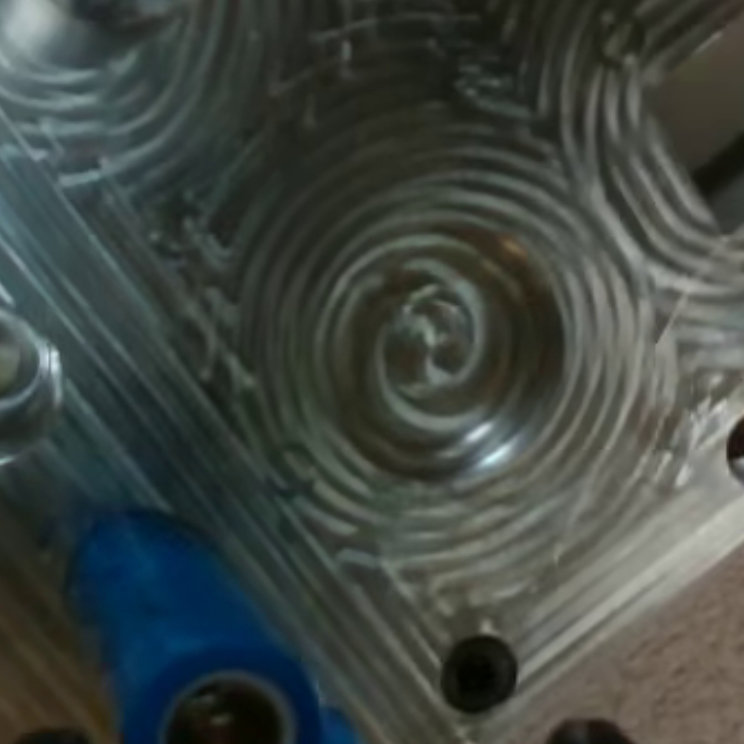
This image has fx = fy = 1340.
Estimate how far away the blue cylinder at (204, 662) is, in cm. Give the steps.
Actual span ≈ 1.5 cm
Edge pixels: (113, 693), (275, 640)
Span in pixels = sqrt((275 - 113)^2 + (693 - 640)^2) = 170 px
Depth = focal length * actual span / span in pixels = 1340 * 1.5 / 170 = 11.8 cm
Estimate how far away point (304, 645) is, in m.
0.17
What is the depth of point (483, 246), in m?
0.16
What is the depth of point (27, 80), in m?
0.14
